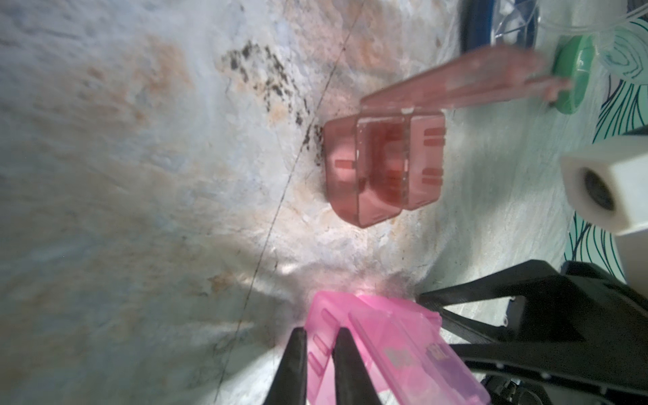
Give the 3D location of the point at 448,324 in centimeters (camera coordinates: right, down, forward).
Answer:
(9.3, 8.1, 16.4)

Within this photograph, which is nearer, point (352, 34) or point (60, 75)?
point (60, 75)

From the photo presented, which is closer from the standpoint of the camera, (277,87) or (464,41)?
(277,87)

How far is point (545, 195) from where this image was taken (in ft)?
0.987

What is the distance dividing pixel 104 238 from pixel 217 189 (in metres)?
0.031

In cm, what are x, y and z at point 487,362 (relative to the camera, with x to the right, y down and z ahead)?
(8.6, 7.6, 11.7)

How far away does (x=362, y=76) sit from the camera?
99mm

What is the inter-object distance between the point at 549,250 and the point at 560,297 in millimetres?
340

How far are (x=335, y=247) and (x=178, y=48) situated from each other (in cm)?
8.9

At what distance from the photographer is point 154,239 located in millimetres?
68

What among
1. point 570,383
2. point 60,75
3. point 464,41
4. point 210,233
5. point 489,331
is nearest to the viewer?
point 60,75

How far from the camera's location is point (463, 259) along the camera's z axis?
0.193 m

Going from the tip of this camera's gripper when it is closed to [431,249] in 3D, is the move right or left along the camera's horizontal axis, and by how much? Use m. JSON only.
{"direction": "right", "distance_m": 0.078}

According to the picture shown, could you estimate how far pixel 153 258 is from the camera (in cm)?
6.9

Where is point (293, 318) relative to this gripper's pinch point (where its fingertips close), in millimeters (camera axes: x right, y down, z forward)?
(-12, -2, 8)

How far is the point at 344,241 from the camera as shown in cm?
11.2

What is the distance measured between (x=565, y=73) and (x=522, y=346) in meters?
0.264

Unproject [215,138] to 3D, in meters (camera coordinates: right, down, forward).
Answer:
(-0.033, -0.020, 0.072)

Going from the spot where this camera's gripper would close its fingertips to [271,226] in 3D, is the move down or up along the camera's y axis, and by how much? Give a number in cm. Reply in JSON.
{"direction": "up", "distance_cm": 4.3}

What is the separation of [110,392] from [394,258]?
13.1 centimetres

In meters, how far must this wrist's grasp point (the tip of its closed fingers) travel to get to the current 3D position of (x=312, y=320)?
0.008

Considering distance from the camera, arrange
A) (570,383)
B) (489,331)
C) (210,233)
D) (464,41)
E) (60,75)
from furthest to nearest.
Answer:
(489,331) > (464,41) > (570,383) > (210,233) > (60,75)

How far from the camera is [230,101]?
0.072 meters

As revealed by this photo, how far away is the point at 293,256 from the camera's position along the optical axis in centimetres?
9.7

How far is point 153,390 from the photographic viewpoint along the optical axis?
7.6 centimetres

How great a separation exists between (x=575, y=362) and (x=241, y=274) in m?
0.145

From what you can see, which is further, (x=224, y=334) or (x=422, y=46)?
(x=422, y=46)
